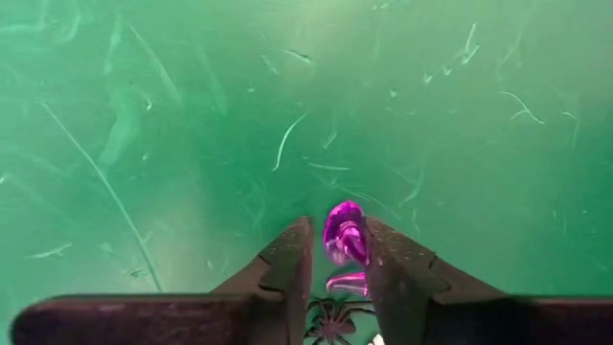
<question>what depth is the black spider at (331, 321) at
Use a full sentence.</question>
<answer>The distance from the camera to the black spider at (331, 321) is 4.6 in.</answer>
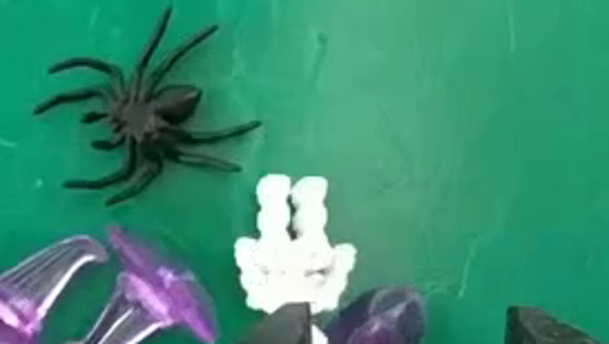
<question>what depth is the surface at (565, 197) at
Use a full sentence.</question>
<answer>The distance from the camera to the surface at (565, 197) is 5.2 in.</answer>
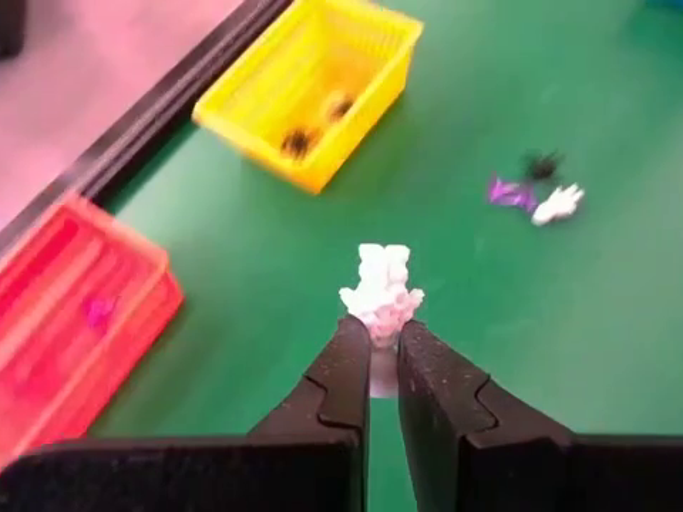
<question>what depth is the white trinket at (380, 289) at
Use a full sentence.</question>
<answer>The distance from the camera to the white trinket at (380, 289) is 4.2 in.</answer>
